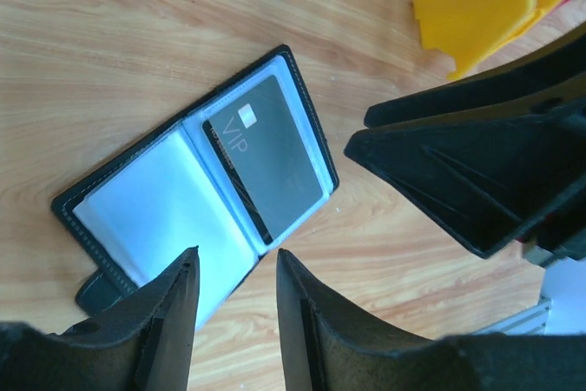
Whether the card holder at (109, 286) is to the gripper's right.
A: No
B: Yes
A: No
How far do I need to slide sideways to line up with the grey credit card?
8 millimetres right
How far ahead of the fingertips, along the approach axis, is the card holder?
7 millimetres
Checking: how far is the grey credit card from my camera right now?
A: 98 millimetres
B: 207 millimetres
C: 435 millimetres
B: 207 millimetres
